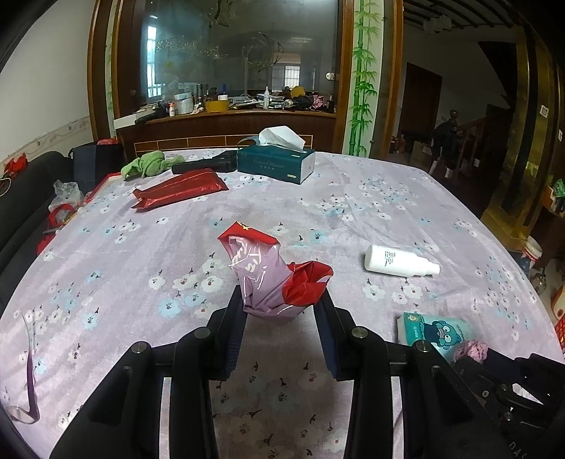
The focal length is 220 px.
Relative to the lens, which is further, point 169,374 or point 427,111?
point 427,111

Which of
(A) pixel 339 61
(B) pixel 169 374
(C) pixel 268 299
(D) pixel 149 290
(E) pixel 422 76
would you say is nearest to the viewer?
(B) pixel 169 374

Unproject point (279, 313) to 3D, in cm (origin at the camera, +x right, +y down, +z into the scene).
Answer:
(-0.1, 3.7, 9.8)

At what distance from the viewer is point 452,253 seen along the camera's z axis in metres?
0.262

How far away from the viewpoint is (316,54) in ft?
2.584

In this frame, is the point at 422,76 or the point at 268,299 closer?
the point at 268,299

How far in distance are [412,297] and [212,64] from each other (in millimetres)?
1266

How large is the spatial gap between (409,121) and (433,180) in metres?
4.475

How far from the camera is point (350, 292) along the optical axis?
0.690 feet

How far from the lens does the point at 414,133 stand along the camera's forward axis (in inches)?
140.38

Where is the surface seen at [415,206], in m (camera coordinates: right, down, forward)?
(0.271, -0.059, 0.377)

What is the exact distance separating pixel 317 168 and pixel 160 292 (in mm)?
426

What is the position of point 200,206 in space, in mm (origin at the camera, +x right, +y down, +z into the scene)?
(-132, -47, 333)

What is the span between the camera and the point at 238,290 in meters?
0.114

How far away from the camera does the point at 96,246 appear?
23.8cm

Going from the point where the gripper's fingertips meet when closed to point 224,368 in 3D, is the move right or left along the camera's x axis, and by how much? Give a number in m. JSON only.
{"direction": "left", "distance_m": 0.021}

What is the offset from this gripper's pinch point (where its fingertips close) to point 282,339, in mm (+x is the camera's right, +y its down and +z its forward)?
(1, 52, 37)

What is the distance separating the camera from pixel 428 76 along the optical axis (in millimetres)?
2902

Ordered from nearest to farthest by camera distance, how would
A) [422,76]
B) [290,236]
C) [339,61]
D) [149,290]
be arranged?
[149,290] < [290,236] < [339,61] < [422,76]

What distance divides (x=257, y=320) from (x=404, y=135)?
5014 millimetres

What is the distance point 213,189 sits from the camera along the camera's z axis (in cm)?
36.7

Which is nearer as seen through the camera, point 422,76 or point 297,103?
point 297,103

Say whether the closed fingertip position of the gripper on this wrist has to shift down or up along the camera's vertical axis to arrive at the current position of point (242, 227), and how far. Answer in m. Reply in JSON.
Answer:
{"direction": "up", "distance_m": 0.039}

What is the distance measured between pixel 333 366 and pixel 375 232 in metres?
0.261

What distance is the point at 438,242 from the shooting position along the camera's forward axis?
28.3cm

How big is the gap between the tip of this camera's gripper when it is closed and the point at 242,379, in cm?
8.0

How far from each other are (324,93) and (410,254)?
99.2 centimetres
